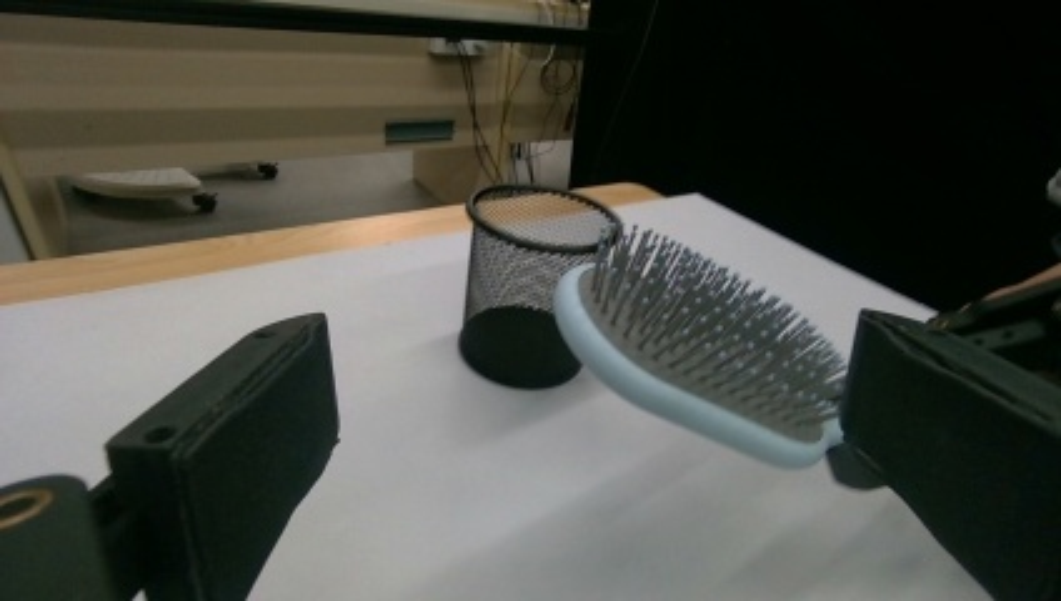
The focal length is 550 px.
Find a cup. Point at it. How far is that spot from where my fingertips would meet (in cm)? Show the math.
Where the fingertips would meet: pixel (577, 336), depth ≈ 11.4 cm
Cup: pixel (531, 284), depth ≈ 29.1 cm
Forward = object depth − fingertip depth = 29.1 − 11.4 = 17.7 cm
Right of the fingertips ≈ -0.9 cm
Down from the fingertips ≈ -1.6 cm
Total distance = √(forward² + right² + down²) = √(17.7² + (-0.9)² + (-1.6)²) = 17.8 cm
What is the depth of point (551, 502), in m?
0.261
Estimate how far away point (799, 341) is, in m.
0.187
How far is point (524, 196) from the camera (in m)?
0.339
